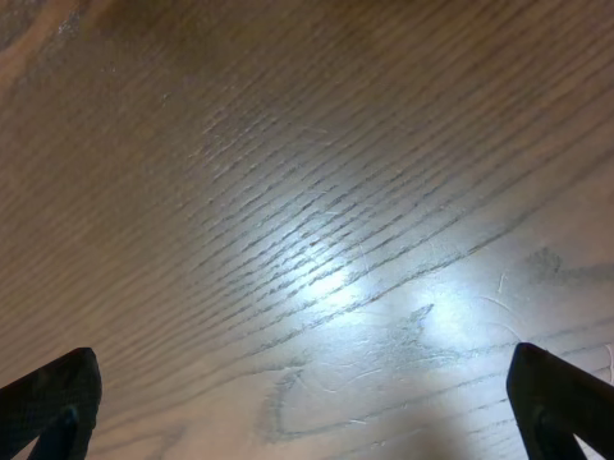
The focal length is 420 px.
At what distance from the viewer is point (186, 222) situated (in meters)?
0.185

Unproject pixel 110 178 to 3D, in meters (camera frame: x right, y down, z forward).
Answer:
(-0.085, -0.023, 0.178)

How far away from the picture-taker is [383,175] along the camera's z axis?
171 mm

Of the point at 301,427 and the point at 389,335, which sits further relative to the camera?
the point at 301,427

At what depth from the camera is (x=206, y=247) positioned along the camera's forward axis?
0.623 ft

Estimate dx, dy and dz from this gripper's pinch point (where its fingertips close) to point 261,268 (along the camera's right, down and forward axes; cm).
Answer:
(-2.0, -1.6, 9.8)

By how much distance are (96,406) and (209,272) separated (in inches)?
4.04

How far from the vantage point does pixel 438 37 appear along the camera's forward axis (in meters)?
0.148

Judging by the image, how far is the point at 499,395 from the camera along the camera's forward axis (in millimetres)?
219

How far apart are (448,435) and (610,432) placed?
19.0cm

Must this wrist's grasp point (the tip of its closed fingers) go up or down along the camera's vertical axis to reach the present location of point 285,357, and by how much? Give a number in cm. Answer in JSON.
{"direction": "down", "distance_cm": 3.1}

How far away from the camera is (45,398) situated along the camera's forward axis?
7.5cm

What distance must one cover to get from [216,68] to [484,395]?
20.6cm

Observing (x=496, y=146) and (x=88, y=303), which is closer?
(x=496, y=146)

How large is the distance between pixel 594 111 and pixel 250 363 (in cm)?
19.0

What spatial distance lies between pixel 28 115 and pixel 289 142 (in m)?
0.109

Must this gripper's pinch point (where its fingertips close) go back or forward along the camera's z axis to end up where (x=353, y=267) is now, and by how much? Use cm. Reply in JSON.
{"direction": "forward", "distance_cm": 9.5}

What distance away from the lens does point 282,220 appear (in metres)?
0.182

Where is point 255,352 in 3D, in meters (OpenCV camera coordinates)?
(-0.027, 0.063, 0.215)

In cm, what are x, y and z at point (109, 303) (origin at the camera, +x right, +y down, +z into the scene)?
(-10.0, 3.7, 20.7)

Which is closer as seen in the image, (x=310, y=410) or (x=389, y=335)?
(x=389, y=335)

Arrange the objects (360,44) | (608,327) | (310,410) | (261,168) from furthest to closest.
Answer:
(310,410), (608,327), (261,168), (360,44)

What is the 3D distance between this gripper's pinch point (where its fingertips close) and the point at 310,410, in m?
0.151

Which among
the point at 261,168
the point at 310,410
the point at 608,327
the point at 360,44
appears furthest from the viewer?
the point at 310,410

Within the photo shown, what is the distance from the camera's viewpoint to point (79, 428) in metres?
0.086

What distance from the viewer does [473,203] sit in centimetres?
17.4

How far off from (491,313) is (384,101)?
113mm
